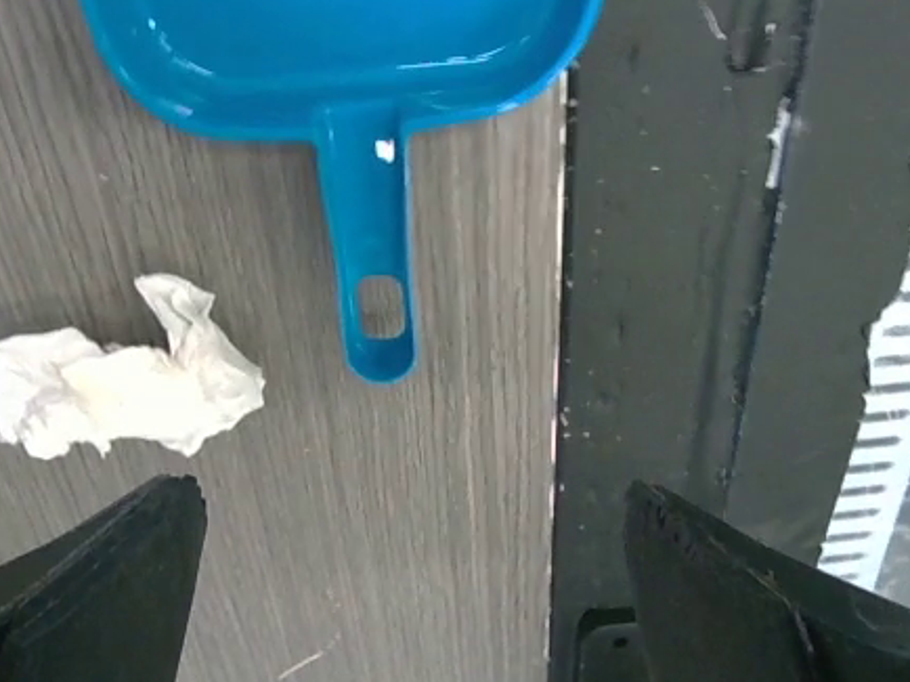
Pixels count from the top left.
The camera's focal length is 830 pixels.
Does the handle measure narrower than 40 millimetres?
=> yes
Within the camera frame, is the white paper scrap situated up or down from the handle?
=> down
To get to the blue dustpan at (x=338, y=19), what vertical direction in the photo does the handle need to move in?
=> up
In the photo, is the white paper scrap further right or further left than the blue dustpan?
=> left
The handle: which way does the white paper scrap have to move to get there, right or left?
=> right
